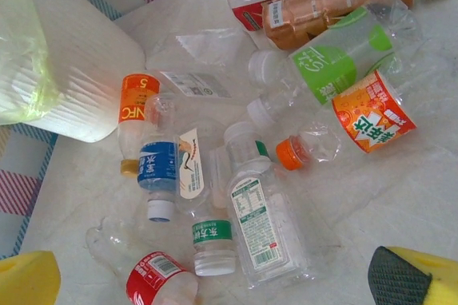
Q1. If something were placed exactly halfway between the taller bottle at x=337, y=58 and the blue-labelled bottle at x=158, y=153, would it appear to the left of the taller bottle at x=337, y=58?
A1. Yes.

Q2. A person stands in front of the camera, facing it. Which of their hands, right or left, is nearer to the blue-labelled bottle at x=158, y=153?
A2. Right.

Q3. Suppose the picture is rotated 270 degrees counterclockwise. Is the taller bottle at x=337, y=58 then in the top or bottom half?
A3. Bottom.

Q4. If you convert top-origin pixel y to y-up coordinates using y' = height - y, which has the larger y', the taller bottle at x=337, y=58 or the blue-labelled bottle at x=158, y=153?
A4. The taller bottle.

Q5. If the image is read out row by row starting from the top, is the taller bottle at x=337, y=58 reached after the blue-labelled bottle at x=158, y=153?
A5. No.

